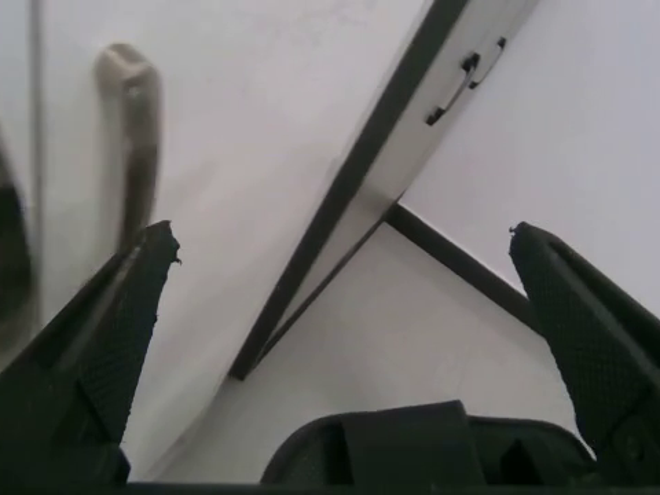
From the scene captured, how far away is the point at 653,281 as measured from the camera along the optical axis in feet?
3.538

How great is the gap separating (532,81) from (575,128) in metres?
0.139

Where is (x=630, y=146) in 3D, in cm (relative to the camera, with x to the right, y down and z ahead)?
(63.9, -21.6, 97.5)

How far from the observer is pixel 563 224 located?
1096 millimetres

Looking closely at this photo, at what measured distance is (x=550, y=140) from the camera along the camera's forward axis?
3.374 ft

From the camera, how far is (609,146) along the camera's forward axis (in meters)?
0.990

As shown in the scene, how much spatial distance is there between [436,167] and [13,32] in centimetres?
111.4

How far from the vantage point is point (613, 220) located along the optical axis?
1.052 metres

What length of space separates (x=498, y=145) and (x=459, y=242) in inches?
10.85

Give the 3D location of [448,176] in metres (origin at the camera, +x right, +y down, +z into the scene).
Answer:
(0.299, -0.180, 1.152)

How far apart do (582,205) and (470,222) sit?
0.254 meters

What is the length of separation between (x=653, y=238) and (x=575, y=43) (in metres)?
0.474

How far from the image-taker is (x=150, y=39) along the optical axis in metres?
0.140

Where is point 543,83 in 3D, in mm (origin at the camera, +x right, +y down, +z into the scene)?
(460, -355, 982)

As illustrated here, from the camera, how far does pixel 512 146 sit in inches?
41.90

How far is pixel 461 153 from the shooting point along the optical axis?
1.114 metres

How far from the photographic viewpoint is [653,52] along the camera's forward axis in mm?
891
